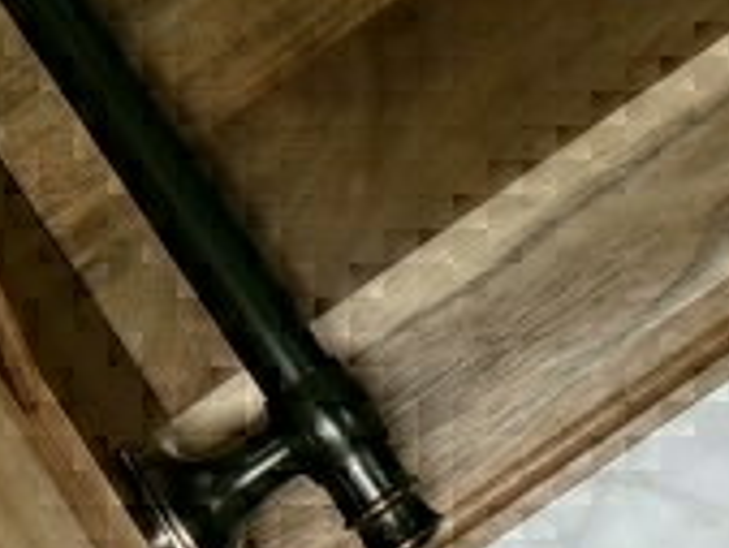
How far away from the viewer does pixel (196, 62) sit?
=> 17.6 inches
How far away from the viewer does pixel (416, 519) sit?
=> 14.4 inches
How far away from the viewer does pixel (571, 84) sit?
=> 17.1 inches
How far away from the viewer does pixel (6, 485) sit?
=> 17.0 inches
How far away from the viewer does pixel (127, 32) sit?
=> 17.6 inches
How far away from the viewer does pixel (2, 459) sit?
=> 17.1 inches
